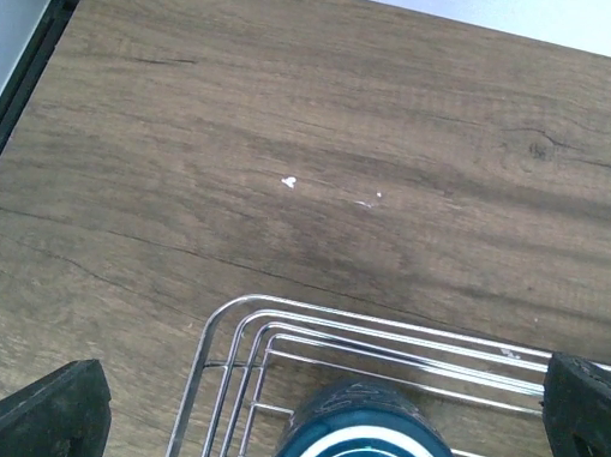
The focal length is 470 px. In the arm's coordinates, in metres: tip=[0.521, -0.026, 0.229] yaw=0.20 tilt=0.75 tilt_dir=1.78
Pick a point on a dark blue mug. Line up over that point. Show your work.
Dark blue mug: at (359, 442)
Where the gripper would land: (332, 374)
Error right in the image: about 0.011 m
Error up in the image: about -0.024 m
Image right, in the arm's axes = (cos(yaw), sin(yaw)) = (cos(0.20), sin(0.20)) = (0.980, 0.199)
Image up, in the arm's axes = (-sin(yaw), cos(yaw)) = (-0.199, 0.980)
Move = error right * image right + error up * image up = 0.011 * (0.980, 0.199) + (-0.024) * (-0.199, 0.980) = (0.016, -0.021) m
New position = tip + move = (0.521, -0.026) + (0.016, -0.021) = (0.537, -0.047) m
Distance to move = sqrt(0.016^2 + (-0.021)^2) = 0.026 m
Already lined up (within 0.02 m)? 0.026 >= 0.02, so no
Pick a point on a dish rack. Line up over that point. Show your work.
Dish rack: at (237, 430)
Where the gripper would land: (332, 374)
Error right in the image: about -0.060 m
Error up in the image: about -0.033 m
Image right, in the arm's axes = (cos(yaw), sin(yaw)) = (cos(0.20), sin(0.20)) = (0.980, 0.199)
Image up, in the arm's axes = (-sin(yaw), cos(yaw)) = (-0.199, 0.980)
Move = error right * image right + error up * image up = -0.060 * (0.980, 0.199) + (-0.033) * (-0.199, 0.980) = (-0.052, -0.044) m
New position = tip + move = (0.521, -0.026) + (-0.052, -0.044) = (0.469, -0.070) m
Distance to move = sqrt((-0.052)^2 + (-0.044)^2) = 0.068 m
Already lined up (within 0.02 m)? 0.068 >= 0.02, so no
